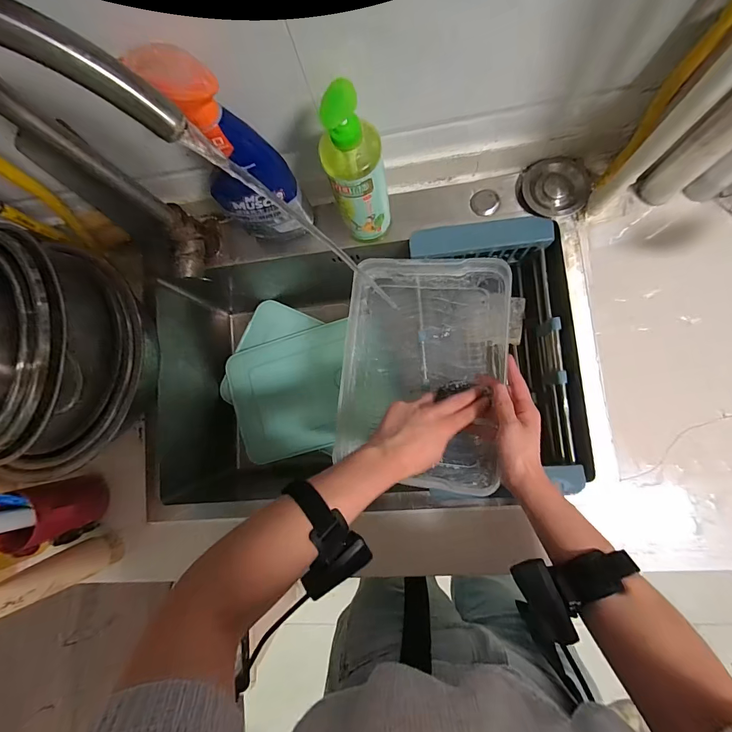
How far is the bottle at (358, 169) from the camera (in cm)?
41.2
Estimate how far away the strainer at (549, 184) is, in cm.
48.7
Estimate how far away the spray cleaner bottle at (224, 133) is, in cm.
40.3
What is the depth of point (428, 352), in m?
0.471
